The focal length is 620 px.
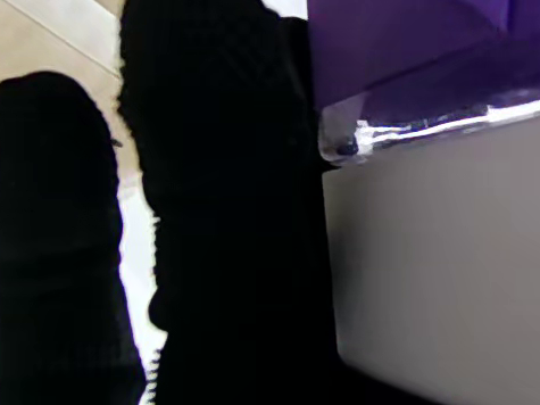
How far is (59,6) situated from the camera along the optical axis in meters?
0.406

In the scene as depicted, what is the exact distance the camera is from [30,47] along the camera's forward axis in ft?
1.300

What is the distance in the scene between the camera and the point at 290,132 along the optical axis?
3.41 inches

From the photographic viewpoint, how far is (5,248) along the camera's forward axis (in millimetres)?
101
